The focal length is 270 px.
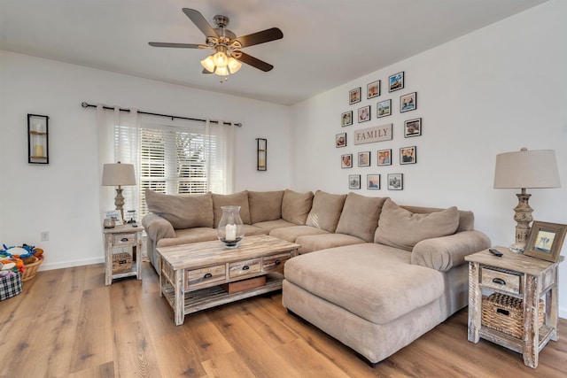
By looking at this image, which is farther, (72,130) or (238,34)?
(72,130)

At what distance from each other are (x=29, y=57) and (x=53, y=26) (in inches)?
39.7

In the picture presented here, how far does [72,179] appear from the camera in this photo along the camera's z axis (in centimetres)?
333

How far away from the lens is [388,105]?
3307 mm

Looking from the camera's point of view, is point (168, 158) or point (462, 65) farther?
point (168, 158)

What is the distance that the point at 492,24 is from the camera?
2.42 m

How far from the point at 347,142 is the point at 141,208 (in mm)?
3018

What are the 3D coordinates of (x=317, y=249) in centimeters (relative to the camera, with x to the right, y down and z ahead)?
(35, 61, 274)

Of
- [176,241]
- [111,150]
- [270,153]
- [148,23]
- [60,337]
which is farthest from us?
[270,153]

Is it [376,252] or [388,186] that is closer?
[376,252]

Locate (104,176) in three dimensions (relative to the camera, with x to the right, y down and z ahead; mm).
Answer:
(-2017, -140, 3057)

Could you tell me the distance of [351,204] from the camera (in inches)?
126

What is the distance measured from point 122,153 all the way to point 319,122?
9.49ft

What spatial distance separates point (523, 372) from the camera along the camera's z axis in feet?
5.08

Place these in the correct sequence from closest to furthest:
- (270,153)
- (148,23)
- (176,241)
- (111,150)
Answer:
(148,23) < (176,241) < (111,150) < (270,153)

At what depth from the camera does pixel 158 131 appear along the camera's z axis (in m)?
3.84

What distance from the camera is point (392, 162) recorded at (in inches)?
130

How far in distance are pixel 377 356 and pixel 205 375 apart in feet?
3.20

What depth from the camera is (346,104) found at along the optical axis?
3.88 meters

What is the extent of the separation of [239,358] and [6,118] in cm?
359

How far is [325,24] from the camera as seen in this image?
7.91 feet

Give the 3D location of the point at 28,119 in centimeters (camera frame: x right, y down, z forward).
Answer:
(-290, -80, 308)

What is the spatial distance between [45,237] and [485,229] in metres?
4.73
